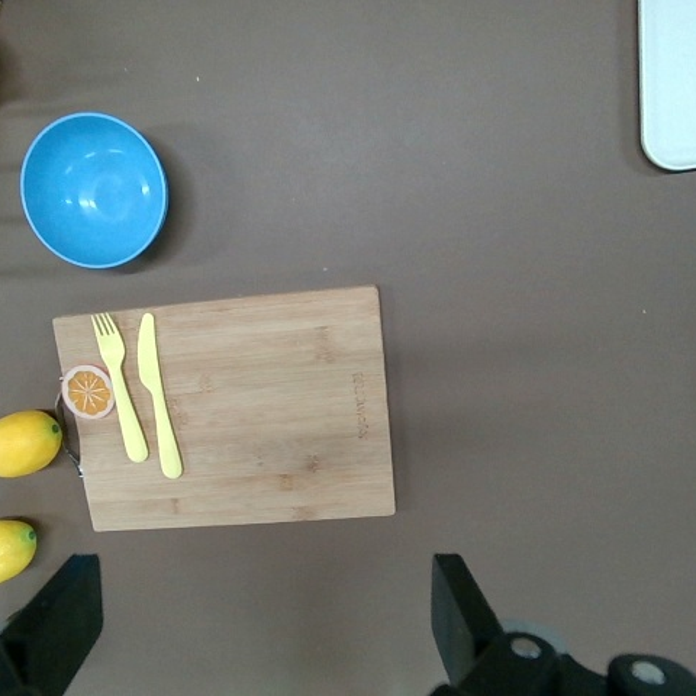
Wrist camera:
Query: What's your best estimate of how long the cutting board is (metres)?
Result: 0.340
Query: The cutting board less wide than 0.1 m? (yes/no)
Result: no
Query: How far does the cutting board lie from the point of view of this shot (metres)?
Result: 0.576
